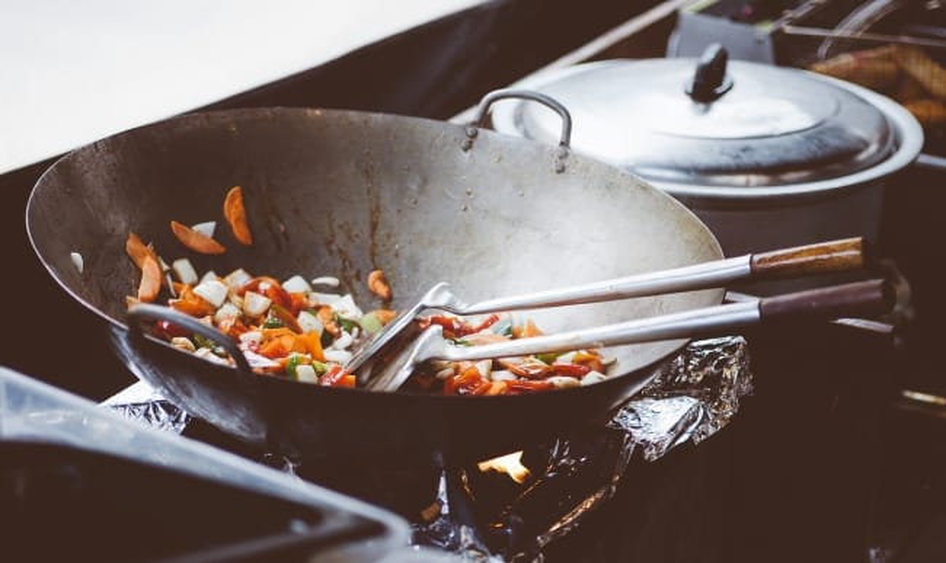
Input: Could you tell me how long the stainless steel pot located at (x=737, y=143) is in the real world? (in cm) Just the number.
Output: 27.4
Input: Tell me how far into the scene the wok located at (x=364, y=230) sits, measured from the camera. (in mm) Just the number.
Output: 870
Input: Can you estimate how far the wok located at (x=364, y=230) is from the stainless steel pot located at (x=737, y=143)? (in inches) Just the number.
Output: 9.9
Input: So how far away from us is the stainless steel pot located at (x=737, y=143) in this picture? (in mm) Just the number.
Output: 886
